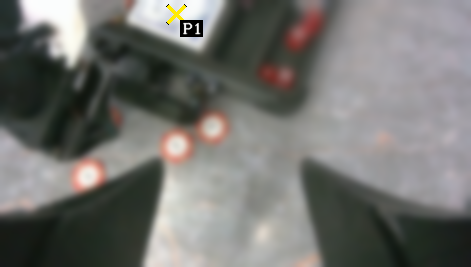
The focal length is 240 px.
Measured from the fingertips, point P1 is 0.190 metres away.
